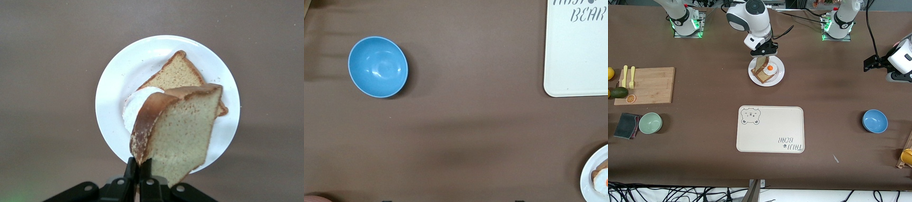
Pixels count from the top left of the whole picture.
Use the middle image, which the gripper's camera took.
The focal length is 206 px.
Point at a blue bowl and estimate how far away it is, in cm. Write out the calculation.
Location: (378, 67)
Opposite edges: (357, 87), (398, 46)
Span in pixels = √((398 − 357)² + (87 − 46)²) = 58 px
True span ≈ 13.7 cm
Depth = focal length × true span / span in pixels = 206 × 13.7 / 58 = 48.7 cm
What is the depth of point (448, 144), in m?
0.561
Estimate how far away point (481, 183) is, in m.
0.590
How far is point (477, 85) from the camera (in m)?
0.524
